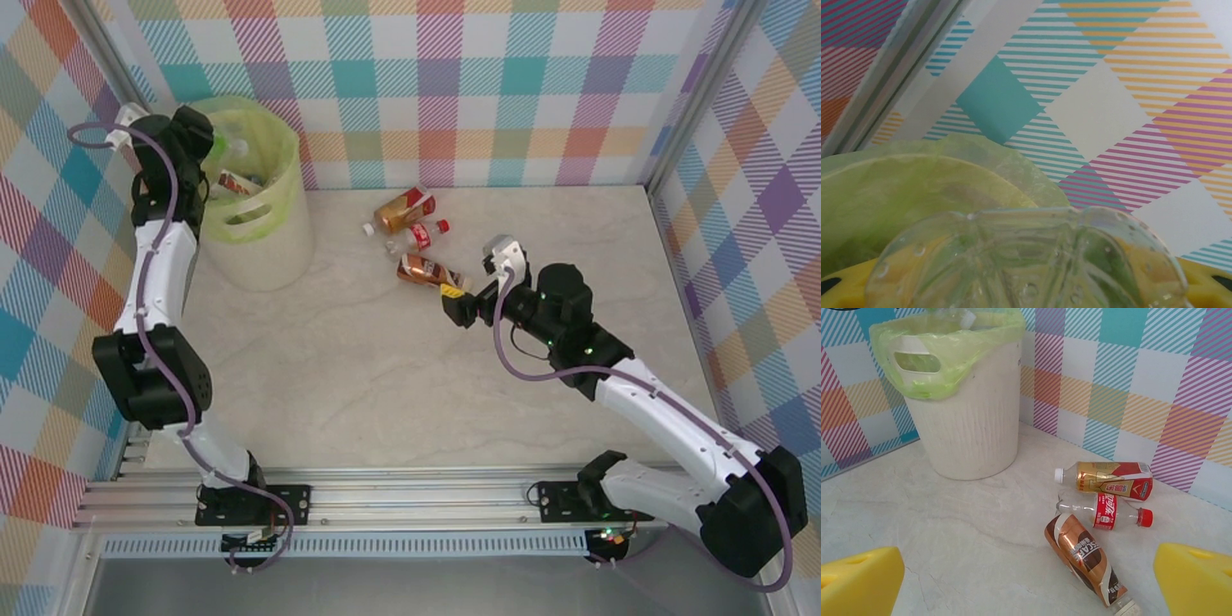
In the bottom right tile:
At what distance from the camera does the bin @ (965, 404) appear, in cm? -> That's 43.6 cm.
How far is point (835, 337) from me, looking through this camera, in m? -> 0.552 m from the camera.
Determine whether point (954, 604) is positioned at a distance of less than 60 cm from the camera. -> Yes
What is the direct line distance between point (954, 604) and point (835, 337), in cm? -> That's roughly 60.5 cm.
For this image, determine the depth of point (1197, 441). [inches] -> Point (1197, 441) sits about 18.8 in away.
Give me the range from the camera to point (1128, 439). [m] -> 0.575 m.
